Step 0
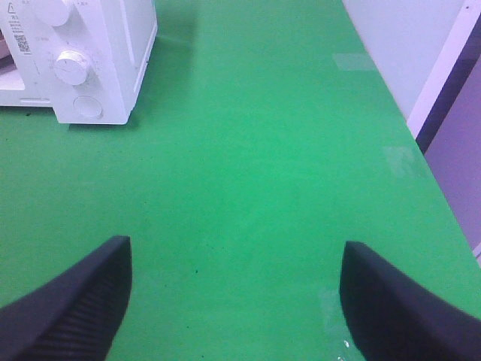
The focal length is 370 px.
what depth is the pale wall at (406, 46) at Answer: 57.3 cm
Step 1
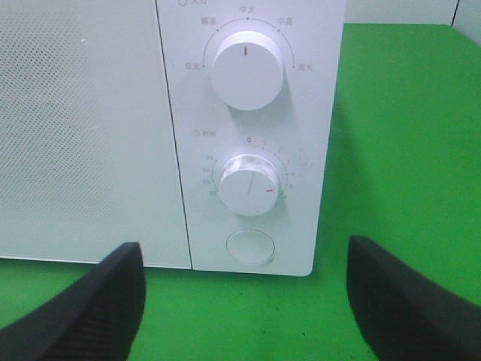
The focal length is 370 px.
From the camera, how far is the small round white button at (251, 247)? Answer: 27.1 cm
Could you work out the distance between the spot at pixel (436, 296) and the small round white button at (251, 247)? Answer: 19.5 cm
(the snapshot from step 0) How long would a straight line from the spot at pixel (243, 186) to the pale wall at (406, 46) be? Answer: 33.7 cm
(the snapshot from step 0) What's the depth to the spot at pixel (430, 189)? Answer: 48.2 cm
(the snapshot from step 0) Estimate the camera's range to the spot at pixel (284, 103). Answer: 58.6 cm
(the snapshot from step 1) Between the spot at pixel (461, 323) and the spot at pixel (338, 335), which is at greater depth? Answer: the spot at pixel (338, 335)
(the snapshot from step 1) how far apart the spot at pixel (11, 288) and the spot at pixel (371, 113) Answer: 49.0 cm
